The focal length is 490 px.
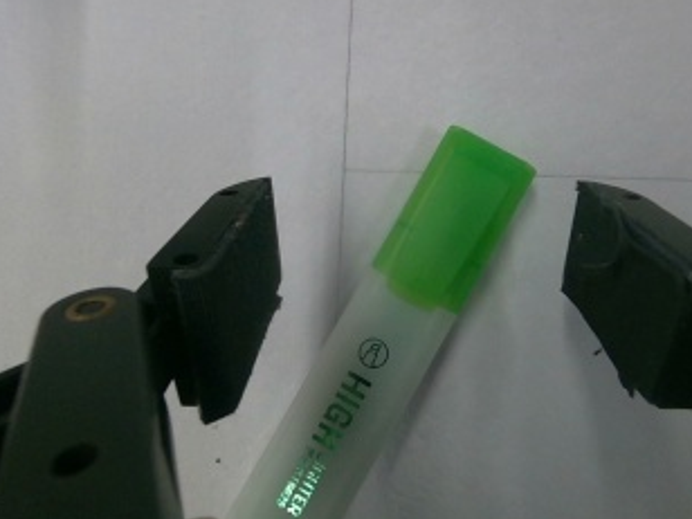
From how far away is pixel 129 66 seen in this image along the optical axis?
14.6cm

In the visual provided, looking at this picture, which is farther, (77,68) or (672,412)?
(77,68)

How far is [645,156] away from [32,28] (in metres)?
0.177

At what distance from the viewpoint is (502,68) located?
125mm

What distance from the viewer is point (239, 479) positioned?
5.31 inches

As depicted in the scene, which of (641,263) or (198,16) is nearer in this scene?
(641,263)

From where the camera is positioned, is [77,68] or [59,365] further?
[77,68]

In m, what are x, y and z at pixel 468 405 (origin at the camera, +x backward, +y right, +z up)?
(-0.124, 0.032, -0.038)

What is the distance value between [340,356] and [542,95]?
85 millimetres

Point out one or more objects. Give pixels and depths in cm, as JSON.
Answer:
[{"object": "highlighter", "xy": [392, 338], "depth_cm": 11.5}]

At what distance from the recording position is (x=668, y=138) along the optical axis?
0.382 feet

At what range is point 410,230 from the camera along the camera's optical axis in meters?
0.116

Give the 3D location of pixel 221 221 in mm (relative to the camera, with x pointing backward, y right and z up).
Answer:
(-92, -22, 7)

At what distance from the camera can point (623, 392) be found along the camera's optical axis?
11.6cm

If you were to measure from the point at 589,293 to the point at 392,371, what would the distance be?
4.8 cm

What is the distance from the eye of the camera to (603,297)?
0.302ft

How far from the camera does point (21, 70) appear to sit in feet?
0.502

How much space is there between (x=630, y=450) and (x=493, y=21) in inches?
4.59
